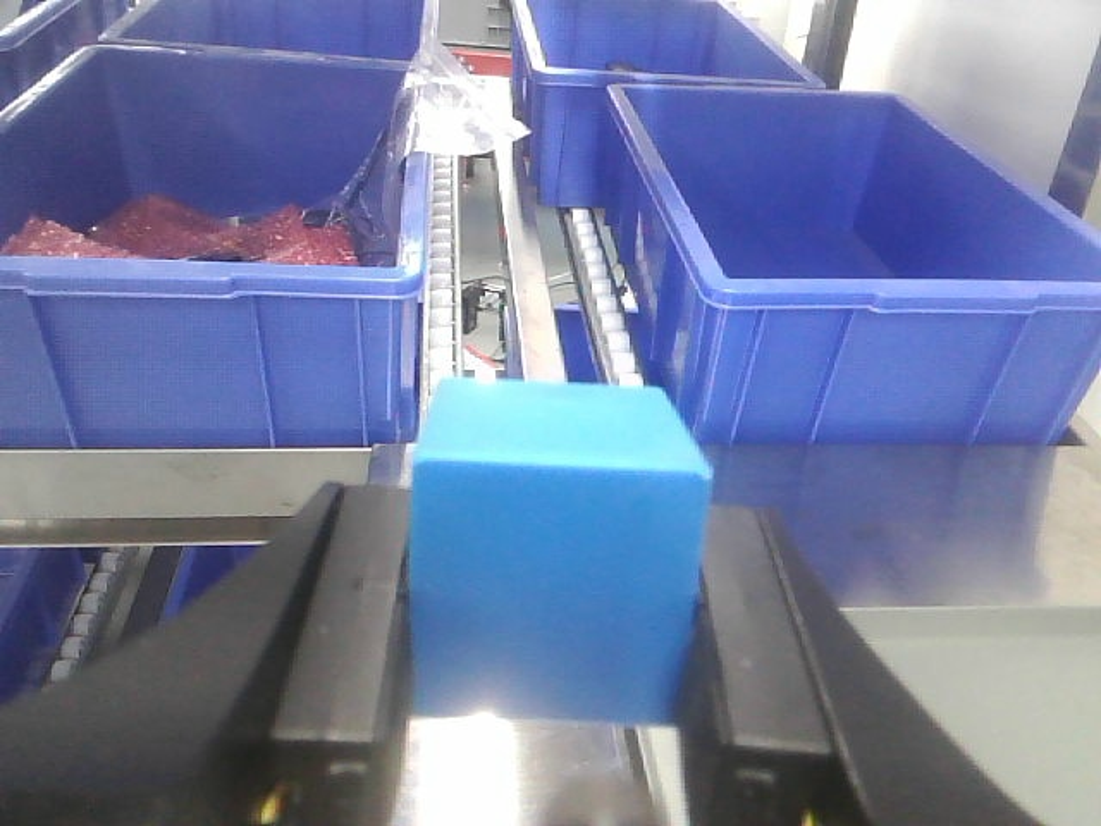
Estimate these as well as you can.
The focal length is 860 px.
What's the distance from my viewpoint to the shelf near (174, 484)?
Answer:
62.7 cm
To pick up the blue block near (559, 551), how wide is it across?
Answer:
3.3 cm
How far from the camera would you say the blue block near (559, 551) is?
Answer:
9.6 cm
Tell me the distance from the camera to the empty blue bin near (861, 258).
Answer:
99.0 cm
